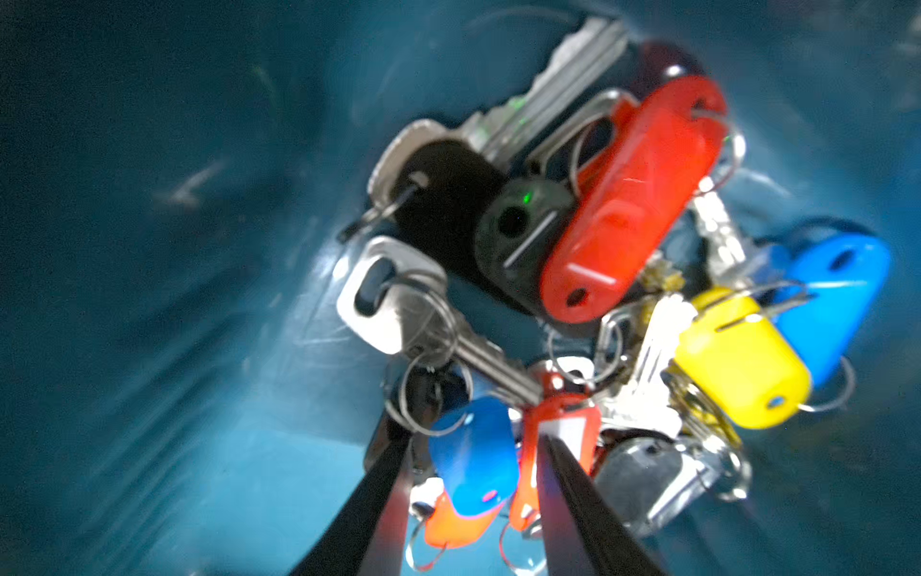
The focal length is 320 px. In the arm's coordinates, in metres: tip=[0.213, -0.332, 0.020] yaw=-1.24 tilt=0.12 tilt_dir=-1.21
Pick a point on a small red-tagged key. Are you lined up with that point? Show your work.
Small red-tagged key: pixel (573, 426)
Where the gripper would land: (465, 445)
Error right in the picture ≈ 0.025 m
Error up in the picture ≈ 0.019 m
Picture right, in the arm's axes = (cos(yaw), sin(yaw)) = (cos(-1.24), sin(-1.24)) = (0.325, -0.946)
Picture up, in the arm's axes = (-sin(yaw), cos(yaw)) = (0.946, 0.325)
Move = error right × picture right + error up × picture up = 0.025 × (0.325, -0.946) + 0.019 × (0.946, 0.325) = (0.026, -0.017) m
New position = tip + move = (0.213, -0.332) + (0.026, -0.017) = (0.239, -0.349) m
Length of the move = √(0.026² + (-0.017)²) = 0.031 m
Lined up (within 0.02 m)? 0.031 ≥ 0.02, so no
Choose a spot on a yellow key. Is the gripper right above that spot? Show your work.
Yellow key: pixel (740, 363)
Where the gripper would land: (465, 445)
Error right in the picture ≈ 0.067 m
Error up in the picture ≈ 0.034 m
Picture right, in the arm's axes = (cos(yaw), sin(yaw)) = (cos(-1.24), sin(-1.24)) = (0.325, -0.946)
Picture up, in the arm's axes = (-sin(yaw), cos(yaw)) = (0.946, 0.325)
Move = error right × picture right + error up × picture up = 0.067 × (0.325, -0.946) + 0.034 × (0.946, 0.325) = (0.054, -0.052) m
New position = tip + move = (0.213, -0.332) + (0.054, -0.052) = (0.267, -0.384) m
Length of the move = √(0.054² + (-0.052)²) = 0.075 m
Lined up (within 0.02 m)? 0.075 ≥ 0.02, so no
